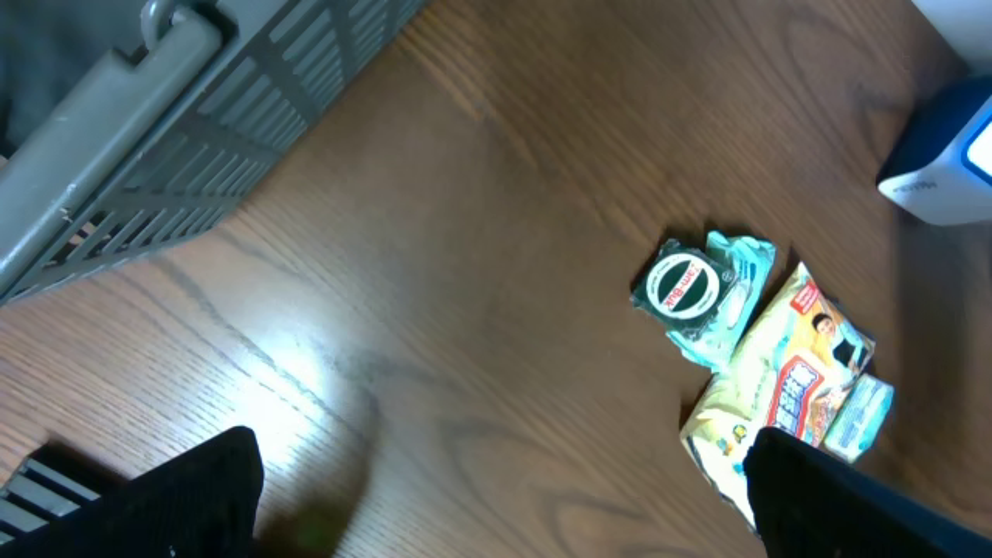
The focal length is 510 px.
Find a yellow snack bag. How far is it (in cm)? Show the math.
Position in the image: (800, 357)
Opposite edges: (711, 481), (841, 313)
Span in the image = sqrt((841 - 711)^2 + (481 - 313)^2) = 212 px
True span ≈ 18.6 cm
Depth = focal length * true span / span in the image = 510 * 18.6 / 212 = 44.7 cm
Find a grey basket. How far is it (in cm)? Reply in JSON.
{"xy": [146, 175], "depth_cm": 18.1}
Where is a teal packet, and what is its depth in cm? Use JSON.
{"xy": [741, 253], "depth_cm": 42.0}
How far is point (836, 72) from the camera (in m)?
0.454
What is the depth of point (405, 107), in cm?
39.3
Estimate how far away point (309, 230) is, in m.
0.390
